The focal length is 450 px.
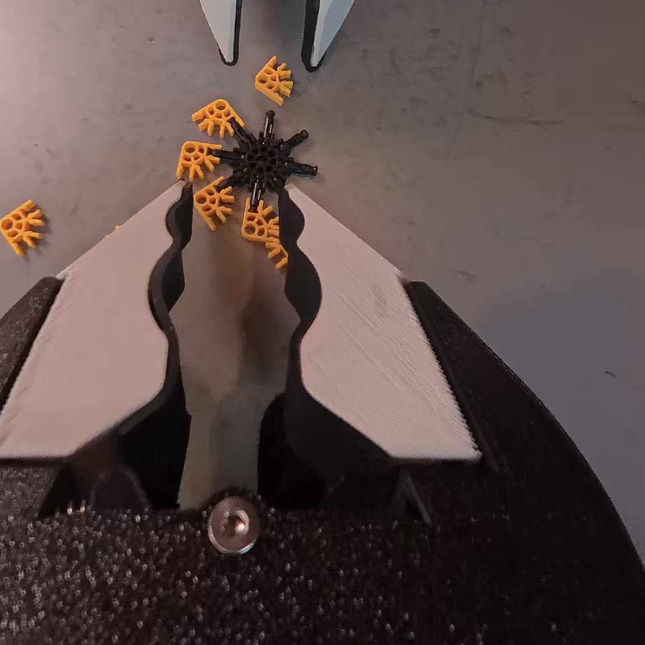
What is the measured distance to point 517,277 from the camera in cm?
17.6

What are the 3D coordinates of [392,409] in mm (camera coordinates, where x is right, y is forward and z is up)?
(10, 77, -12)

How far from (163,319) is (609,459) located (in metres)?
0.156

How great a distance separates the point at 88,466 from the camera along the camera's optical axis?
0.063m

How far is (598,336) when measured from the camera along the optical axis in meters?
0.180

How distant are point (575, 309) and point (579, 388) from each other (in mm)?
27

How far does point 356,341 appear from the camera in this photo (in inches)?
3.38

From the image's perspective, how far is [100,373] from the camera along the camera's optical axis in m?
0.072

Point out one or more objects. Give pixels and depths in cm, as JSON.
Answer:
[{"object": "grey table", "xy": [519, 108], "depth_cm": 18.4}, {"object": "black star-shaped hub", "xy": [263, 163], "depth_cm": 15.7}]

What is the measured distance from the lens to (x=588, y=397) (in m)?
0.177

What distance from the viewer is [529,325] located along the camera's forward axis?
0.176 m

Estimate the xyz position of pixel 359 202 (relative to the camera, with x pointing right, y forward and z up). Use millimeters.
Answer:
(13, 167, 45)

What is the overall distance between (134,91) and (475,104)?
0.134 metres

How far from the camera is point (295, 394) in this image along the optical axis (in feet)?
0.261
